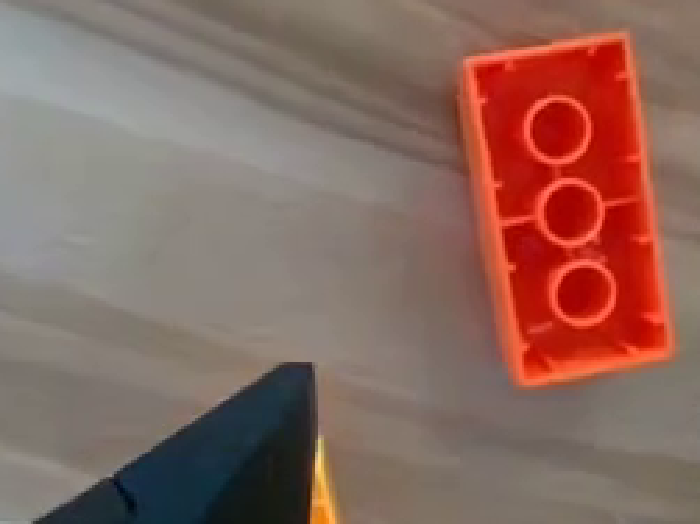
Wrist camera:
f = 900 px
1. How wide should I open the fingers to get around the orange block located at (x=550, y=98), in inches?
I'd put it at 1.3 inches.
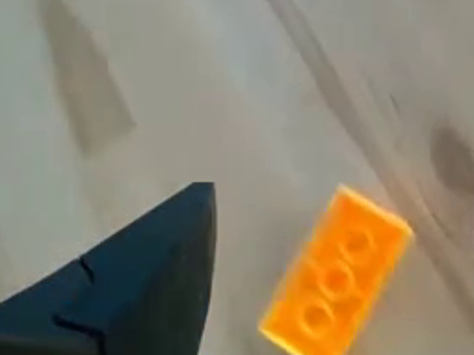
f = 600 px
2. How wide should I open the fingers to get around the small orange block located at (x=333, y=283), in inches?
I'd put it at 1.3 inches.
